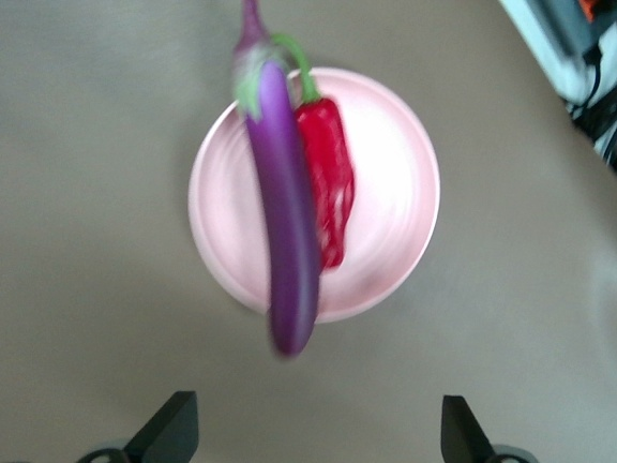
how much further forward from the gripper tips to the red chili pepper at pixel <327, 178>
A: 161.8 centimeters
B: 15.9 centimeters
C: 74.6 centimeters
D: 34.4 centimeters
Answer:
B
Work out how far left or right the purple eggplant at pixel <284, 214> is from the claw.
A: 3.4 centimeters to the right
B: 3.4 centimeters to the left
Answer:
B
How far laterally do the gripper fingers have to travel to be aligned with the pink plate at pixel <396, 214>?
A: 5.5 centimeters to the right
B: 5.5 centimeters to the left
Answer:
A
if the hand moves 30 centimeters straight ahead, does it still fall short of the purple eggplant at pixel <284, 214>
A: No
B: Yes
Answer:
A
How far vertically does the purple eggplant at pixel <284, 214> sit from the gripper's forward line, in the gripper's own frame?
A: 8.4 centimeters up
B: 8.4 centimeters down
Answer:
A
How much higher or lower than the tool line is the red chili pepper at pixel <327, 178>, as seen by the wrist camera?
A: 11.1 centimeters down
B: 11.1 centimeters up
Answer:
B
